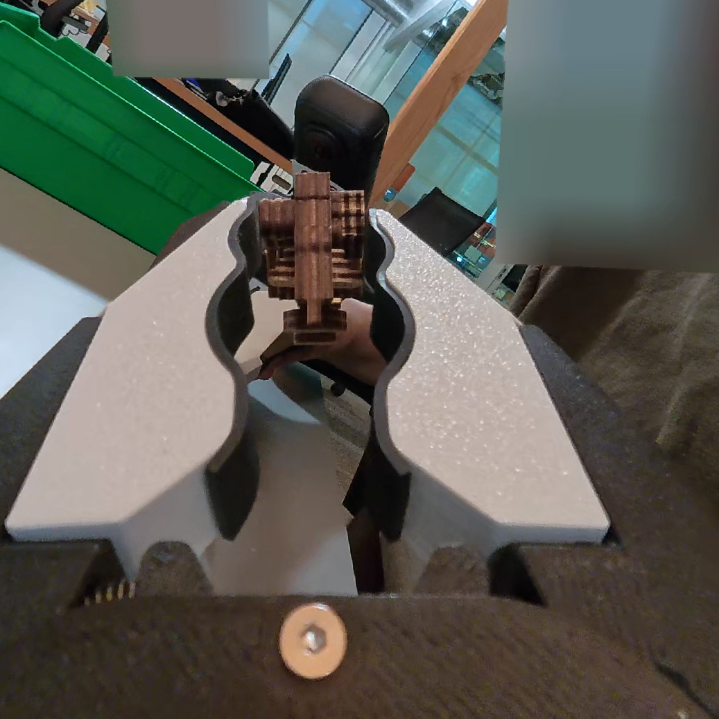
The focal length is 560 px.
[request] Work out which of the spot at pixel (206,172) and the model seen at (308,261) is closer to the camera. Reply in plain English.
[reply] Between the spot at pixel (206,172) and the model seen at (308,261), the one that comes first in depth is the model seen at (308,261).
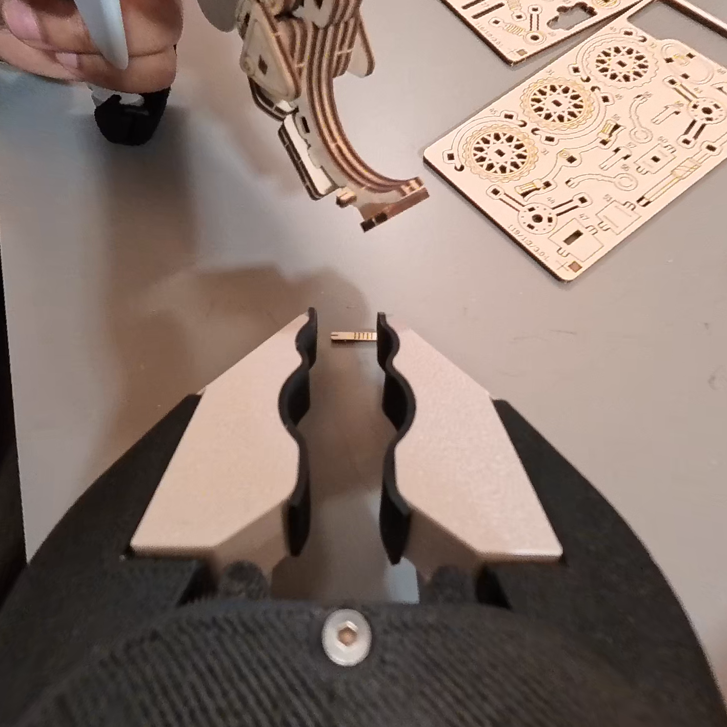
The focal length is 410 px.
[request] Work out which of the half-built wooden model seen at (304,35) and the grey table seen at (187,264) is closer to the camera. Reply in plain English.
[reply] Between the half-built wooden model seen at (304,35) and the grey table seen at (187,264), the one that comes first in depth is the half-built wooden model.
